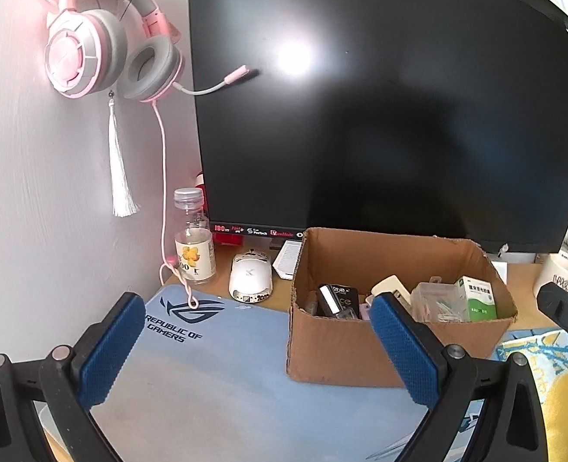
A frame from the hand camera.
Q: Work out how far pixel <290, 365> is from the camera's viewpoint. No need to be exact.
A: 240 millimeters
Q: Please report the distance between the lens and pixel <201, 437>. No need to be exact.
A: 183 millimeters
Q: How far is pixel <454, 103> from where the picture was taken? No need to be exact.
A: 231 millimeters
